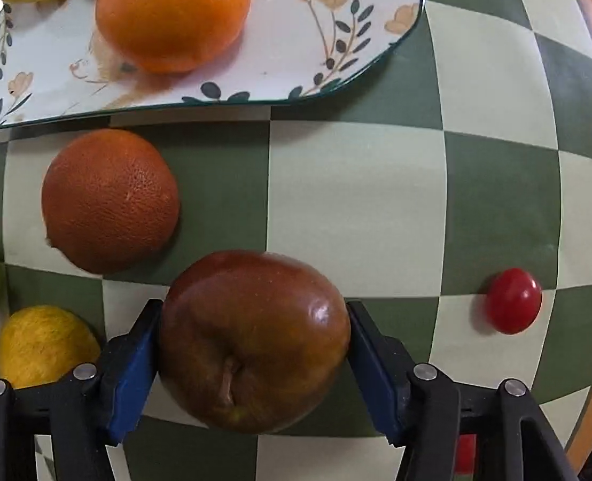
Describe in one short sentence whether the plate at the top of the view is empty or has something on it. The plate has fruit on it.
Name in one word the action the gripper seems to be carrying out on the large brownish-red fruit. Grasping
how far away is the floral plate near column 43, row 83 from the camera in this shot about 12 cm
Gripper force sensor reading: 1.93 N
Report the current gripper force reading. 1.93 N
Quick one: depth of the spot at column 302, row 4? about 12 cm
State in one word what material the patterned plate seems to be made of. Ceramic
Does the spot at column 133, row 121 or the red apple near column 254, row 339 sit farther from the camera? the spot at column 133, row 121
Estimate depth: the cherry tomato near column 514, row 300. about 12 cm
